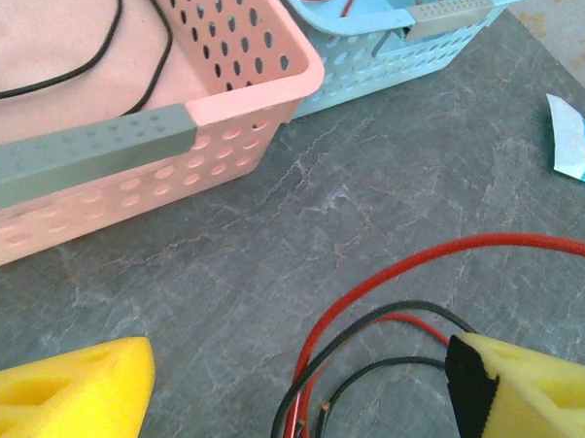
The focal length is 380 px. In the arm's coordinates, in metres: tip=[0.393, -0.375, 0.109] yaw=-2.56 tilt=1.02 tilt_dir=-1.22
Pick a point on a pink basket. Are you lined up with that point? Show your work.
Pink basket: pixel (237, 42)
Spot straight below the gripper: (228, 389)
Error right in the picture ≈ -0.019 m, ignoring height (the point only appears right of the landing spot because of the viewpoint)
Error up in the picture ≈ 0.156 m
Picture right, in the arm's axes = (cos(yaw), sin(yaw)) = (cos(-2.56), sin(-2.56)) = (-0.836, -0.549)
Picture up, in the arm's axes = (-sin(yaw), cos(yaw)) = (0.549, -0.836)
Move = error right · picture right + error up · picture up = -0.019 · (-0.836, -0.549) + 0.156 · (0.549, -0.836) = (0.102, -0.120) m
New position = tip + move = (0.393, -0.375) + (0.102, -0.120) = (0.495, -0.495) m
Distance to move = √(0.102² + (-0.120)²) = 0.157 m
Lined up (within 0.02 m)? 0.157 ≥ 0.02, so no
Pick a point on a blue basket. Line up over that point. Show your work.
Blue basket: pixel (404, 28)
Spot straight below the gripper: (228, 389)
Error right in the picture ≈ 0.062 m
Error up in the picture ≈ 0.166 m
Picture right, in the arm's axes = (cos(yaw), sin(yaw)) = (cos(-2.56), sin(-2.56)) = (-0.836, -0.549)
Picture up, in the arm's axes = (-sin(yaw), cos(yaw)) = (0.549, -0.836)
Move = error right · picture right + error up · picture up = 0.062 · (-0.836, -0.549) + 0.166 · (0.549, -0.836) = (0.039, -0.173) m
New position = tip + move = (0.393, -0.375) + (0.039, -0.173) = (0.432, -0.548) m
Distance to move = √(0.039² + (-0.173)²) = 0.177 m
Lined up already (within 0.02 m)? 0.177 ≥ 0.02, so no
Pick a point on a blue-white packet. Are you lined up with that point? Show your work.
Blue-white packet: pixel (581, 140)
Spot straight below the gripper: (228, 389)
Error right in the picture ≈ 0.281 m
Error up in the picture ≈ 0.198 m
Picture right, in the arm's axes = (cos(yaw), sin(yaw)) = (cos(-2.56), sin(-2.56)) = (-0.836, -0.549)
Picture up, in the arm's axes = (-sin(yaw), cos(yaw)) = (0.549, -0.836)
Move = error right · picture right + error up · picture up = 0.281 · (-0.836, -0.549) + 0.198 · (0.549, -0.836) = (-0.126, -0.320) m
New position = tip + move = (0.393, -0.375) + (-0.126, -0.320) = (0.267, -0.695) m
Distance to move = √((-0.126)² + (-0.320)²) = 0.344 m
Lined up (within 0.02 m)? 0.344 ≥ 0.02, so no
